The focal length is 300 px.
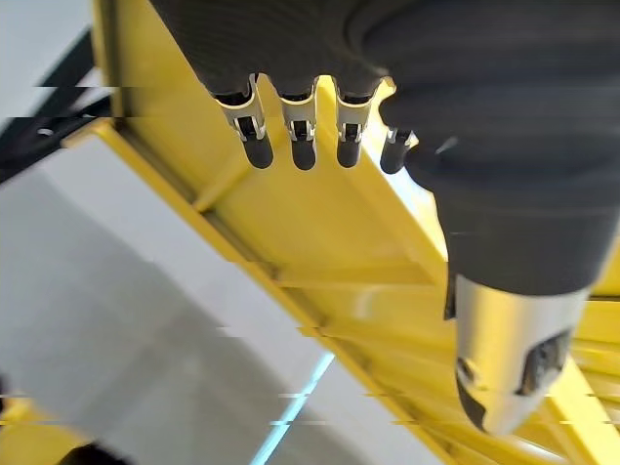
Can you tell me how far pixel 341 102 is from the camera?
0.14 m

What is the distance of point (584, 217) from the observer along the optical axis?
0.180ft

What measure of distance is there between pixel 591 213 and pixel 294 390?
0.78 meters

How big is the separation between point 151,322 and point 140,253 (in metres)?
0.14

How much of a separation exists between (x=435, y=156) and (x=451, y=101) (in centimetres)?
1.2

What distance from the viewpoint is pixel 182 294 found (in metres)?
0.63

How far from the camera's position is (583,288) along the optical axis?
6.3 cm

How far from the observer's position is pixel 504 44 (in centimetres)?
4.8

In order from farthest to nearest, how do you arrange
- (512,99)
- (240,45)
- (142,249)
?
1. (142,249)
2. (240,45)
3. (512,99)

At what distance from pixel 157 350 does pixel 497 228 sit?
0.67 metres

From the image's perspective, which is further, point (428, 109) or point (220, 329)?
point (220, 329)

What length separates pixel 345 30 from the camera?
0.06 meters

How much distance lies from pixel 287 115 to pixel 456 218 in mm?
113

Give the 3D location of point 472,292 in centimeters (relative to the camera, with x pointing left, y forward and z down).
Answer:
(-4.1, 7.6, 1.5)

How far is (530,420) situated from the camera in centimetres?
25.6

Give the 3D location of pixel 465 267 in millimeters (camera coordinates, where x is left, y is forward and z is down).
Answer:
(-38, 74, 9)

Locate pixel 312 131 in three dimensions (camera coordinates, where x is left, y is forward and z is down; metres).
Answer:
(-0.002, 0.173, -0.056)

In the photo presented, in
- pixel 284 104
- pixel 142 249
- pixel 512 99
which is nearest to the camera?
pixel 512 99

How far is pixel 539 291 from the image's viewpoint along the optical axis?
2.60 inches

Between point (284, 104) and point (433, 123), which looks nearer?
point (433, 123)

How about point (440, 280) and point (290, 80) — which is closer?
point (290, 80)

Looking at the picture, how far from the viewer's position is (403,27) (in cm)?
5.3

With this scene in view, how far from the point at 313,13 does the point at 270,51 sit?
0.02m
